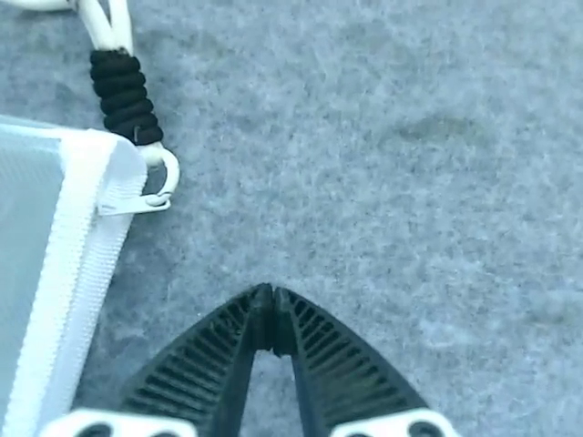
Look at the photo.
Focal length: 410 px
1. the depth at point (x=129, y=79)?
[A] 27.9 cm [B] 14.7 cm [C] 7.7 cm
B
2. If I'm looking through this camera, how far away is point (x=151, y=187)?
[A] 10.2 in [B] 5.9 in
B
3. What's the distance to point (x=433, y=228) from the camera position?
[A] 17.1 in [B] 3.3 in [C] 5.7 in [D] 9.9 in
C
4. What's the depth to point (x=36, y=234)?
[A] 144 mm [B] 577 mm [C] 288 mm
A
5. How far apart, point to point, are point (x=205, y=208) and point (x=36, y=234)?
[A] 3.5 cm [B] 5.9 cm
B
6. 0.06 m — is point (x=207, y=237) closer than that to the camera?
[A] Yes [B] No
B
